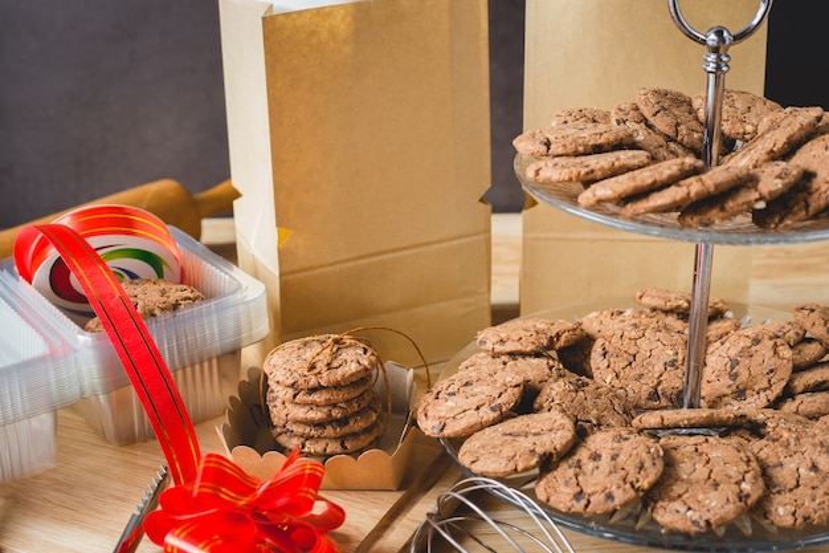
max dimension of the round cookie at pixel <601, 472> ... 6.7 centimeters
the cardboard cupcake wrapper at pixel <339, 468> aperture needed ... 11.2 centimeters
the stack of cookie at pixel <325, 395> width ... 7.2 centimeters
